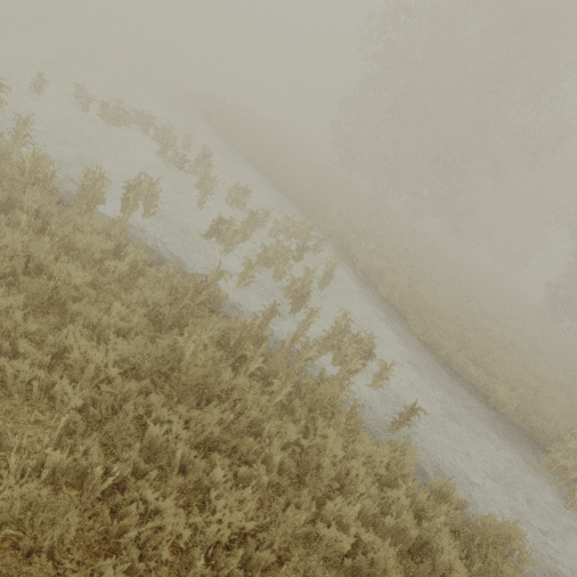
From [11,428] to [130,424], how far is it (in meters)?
1.01

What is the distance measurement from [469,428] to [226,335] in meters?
6.39

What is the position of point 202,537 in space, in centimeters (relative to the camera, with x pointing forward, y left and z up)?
(378, 76, -222)

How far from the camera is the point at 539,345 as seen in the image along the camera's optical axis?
68.7ft

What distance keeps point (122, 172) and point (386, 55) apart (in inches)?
747

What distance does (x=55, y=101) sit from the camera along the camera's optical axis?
13.0m

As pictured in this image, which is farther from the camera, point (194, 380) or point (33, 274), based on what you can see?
point (33, 274)

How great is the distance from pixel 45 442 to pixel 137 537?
3.72 feet

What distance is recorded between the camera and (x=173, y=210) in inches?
427

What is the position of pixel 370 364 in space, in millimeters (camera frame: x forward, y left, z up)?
(9546, -1858, -1730)

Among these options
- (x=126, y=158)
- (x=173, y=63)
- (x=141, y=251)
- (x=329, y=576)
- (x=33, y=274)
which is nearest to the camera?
(x=329, y=576)

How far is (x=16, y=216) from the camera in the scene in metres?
6.09

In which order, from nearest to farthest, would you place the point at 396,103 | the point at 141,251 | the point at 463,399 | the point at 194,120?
1. the point at 141,251
2. the point at 463,399
3. the point at 194,120
4. the point at 396,103

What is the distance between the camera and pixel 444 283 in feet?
64.1

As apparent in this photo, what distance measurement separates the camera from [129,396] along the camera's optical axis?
182 inches

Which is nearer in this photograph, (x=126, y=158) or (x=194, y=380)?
(x=194, y=380)

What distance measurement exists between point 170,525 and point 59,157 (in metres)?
8.80

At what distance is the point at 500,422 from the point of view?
1076 cm

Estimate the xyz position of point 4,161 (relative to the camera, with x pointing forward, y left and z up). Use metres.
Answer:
(6.38, 4.15, 1.86)

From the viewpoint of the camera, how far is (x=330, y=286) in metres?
12.4

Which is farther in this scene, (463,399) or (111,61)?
(111,61)
